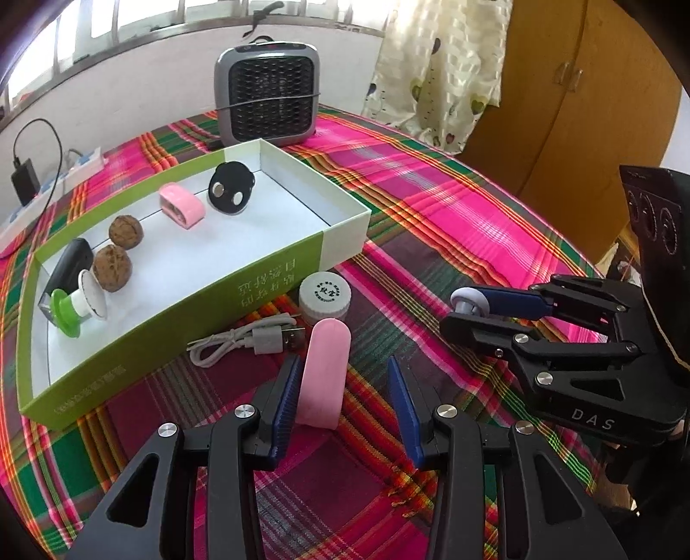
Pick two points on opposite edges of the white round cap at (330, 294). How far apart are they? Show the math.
Physical size ~ 2.7 cm
Opposite edges: (298, 301), (350, 291)
Size in pixels = sqrt((350 - 298)**2 + (301 - 291)**2) = 53 px
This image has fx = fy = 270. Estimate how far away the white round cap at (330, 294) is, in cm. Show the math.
Depth = focal length * physical size / size in pixels = 270 * 2.7 / 53 = 13.8 cm
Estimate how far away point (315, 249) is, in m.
0.138
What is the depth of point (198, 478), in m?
0.084
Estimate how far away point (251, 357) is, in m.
0.126
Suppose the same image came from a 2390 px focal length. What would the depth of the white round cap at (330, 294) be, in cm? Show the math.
Depth = focal length * physical size / size in pixels = 2390 * 2.7 / 53 = 121.8 cm
